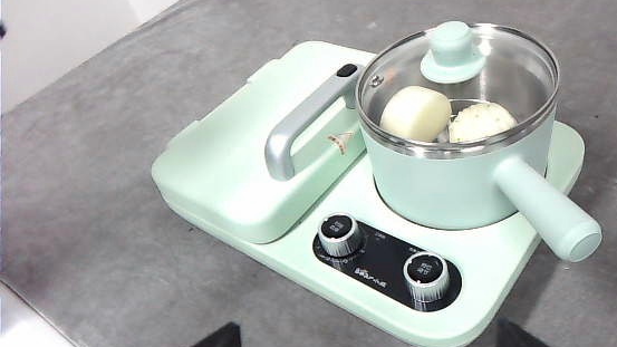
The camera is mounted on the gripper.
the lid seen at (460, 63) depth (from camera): 373 millimetres.
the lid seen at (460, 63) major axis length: 152 millimetres.
